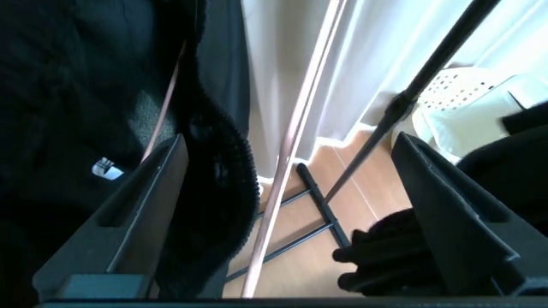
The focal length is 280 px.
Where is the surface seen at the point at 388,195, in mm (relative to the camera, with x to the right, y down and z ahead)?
(513, 184, 1221)

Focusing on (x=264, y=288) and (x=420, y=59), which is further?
(x=264, y=288)

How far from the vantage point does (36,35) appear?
158mm

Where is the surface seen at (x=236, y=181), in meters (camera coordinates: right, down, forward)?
(-0.027, 0.022, 0.224)

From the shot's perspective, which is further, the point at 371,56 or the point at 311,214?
the point at 311,214

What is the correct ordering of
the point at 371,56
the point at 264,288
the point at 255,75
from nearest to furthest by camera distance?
the point at 255,75 → the point at 371,56 → the point at 264,288

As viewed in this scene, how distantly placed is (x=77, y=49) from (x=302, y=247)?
42.56 inches

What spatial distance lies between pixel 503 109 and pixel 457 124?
214 millimetres

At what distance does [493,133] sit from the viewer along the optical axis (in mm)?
1116

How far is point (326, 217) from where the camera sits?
45.84 inches

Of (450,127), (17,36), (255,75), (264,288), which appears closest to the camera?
(17,36)

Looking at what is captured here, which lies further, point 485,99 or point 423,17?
point 485,99

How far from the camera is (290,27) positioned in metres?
0.569

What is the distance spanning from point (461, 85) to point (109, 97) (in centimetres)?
132.9

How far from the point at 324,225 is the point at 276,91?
0.649m

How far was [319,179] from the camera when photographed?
4.079 ft

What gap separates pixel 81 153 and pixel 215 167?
0.097 metres

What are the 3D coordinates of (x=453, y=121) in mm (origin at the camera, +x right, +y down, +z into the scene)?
(850, -152, 1295)

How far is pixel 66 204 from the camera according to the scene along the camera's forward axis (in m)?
0.183

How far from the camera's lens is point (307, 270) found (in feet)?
3.625

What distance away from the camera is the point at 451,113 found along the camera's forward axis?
50.61 inches

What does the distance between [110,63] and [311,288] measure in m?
1.088

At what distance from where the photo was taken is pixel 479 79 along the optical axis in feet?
3.592
